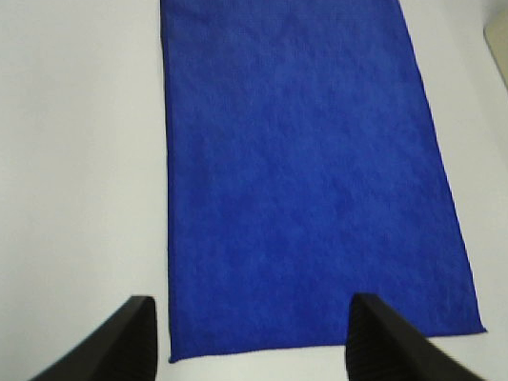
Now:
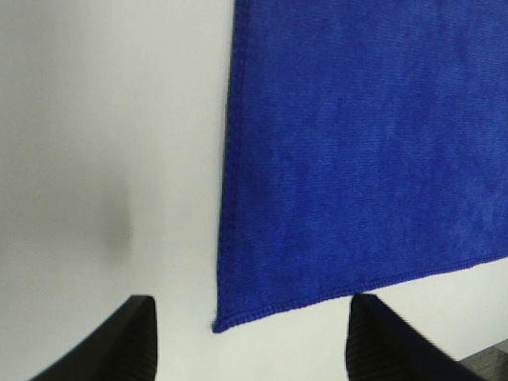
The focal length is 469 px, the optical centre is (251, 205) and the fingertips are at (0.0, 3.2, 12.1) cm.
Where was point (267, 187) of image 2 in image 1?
[192, 285]
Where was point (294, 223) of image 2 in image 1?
[211, 304]
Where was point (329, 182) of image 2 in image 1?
[230, 282]
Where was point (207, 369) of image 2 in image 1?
out of view
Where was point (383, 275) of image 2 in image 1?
[280, 341]
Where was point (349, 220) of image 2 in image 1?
[247, 305]
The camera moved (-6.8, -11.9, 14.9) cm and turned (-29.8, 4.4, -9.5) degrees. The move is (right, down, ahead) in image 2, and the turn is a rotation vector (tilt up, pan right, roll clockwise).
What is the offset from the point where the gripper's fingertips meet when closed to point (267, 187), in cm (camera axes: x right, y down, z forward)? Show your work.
Same point in image 1: (192, 285)
Lens distortion: small
Corrected for the turn = (192, 285) rotated by (29.8, -4.4, 9.5) degrees = (158, 18)
Disparity in y = 18 - 187 = -169 px
Pixels from centre = 18 - 205 = -187 px
Depth = (focal length · move down - pixels from centre · move ahead) / disparity = (469 · (-11.9) - (-187) · 14.9) / (-169) = (-5581.1 - (-2786.3)) / (-169) = -2794.8 / (-169) = 16.5 cm
Right of the camera = (x - centre x) · depth / focal length = (267 - 251) · 16.5 / 469 = 0.6 cm
Down from the camera = (y - centre y) · depth / focal length = (187 - 205) · 16.5 / 469 = -0.6 cm
From the fingertips = (right, down, depth) - fingertips = (0.6, -0.6, 16.5) - (0.0, 3.2, 12.1) = (0.6, -3.8, 4.4) cm
Between the fingers? no
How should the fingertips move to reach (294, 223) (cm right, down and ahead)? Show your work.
Same point in image 1: (211, 304)
Lens distortion: small
Corrected for the turn = (211, 304) rotated by (29.8, -4.4, 9.5) degrees = (177, 43)
Disparity in y = 43 - 223 = -180 px
Pixels from centre = 43 - 205 = -162 px
Depth = (focal length · move down - pixels from centre · move ahead) / disparity = (469 · (-11.9) - (-162) · 14.9) / (-180) = (-5581.1 - (-2413.8)) / (-180) = -3167.3 / (-180) = 17.6 cm
Right of the camera = (x - centre x) · depth / focal length = (294 - 251) · 17.6 / 469 = 1.6 cm
Down from the camera = (y - centre y) · depth / focal length = (223 - 205) · 17.6 / 469 = 0.7 cm
From the fingertips = (right, down, depth) - fingertips = (1.6, 0.7, 17.6) - (0.0, 3.2, 12.1) = (1.6, -2.5, 5.5) cm
Between the fingers? no
